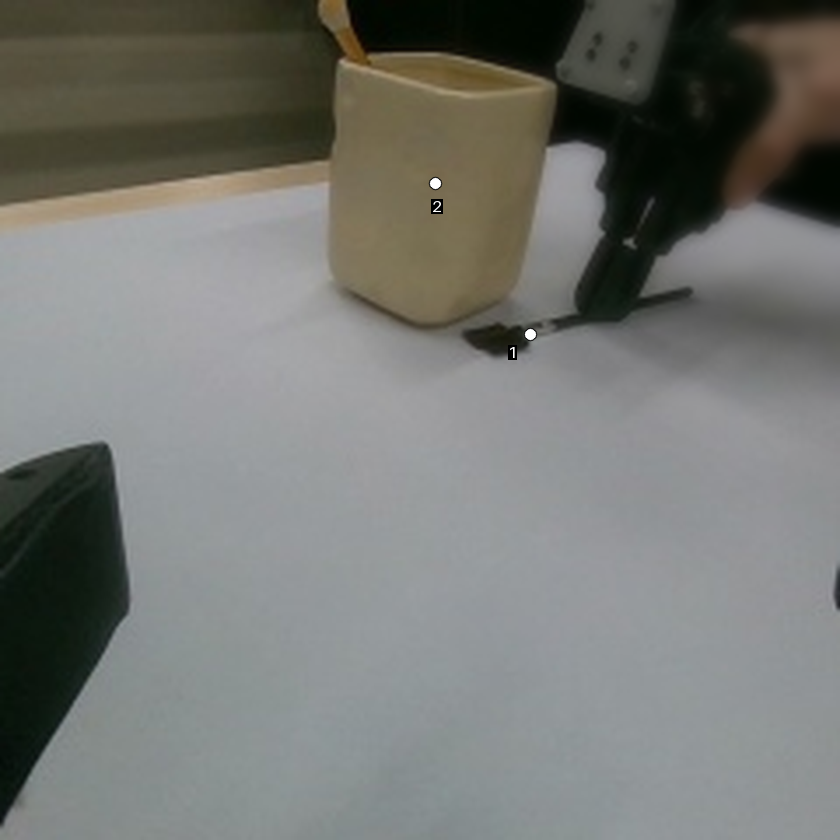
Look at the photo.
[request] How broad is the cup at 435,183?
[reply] around 0.098 m
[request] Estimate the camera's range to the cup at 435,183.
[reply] around 0.327 m
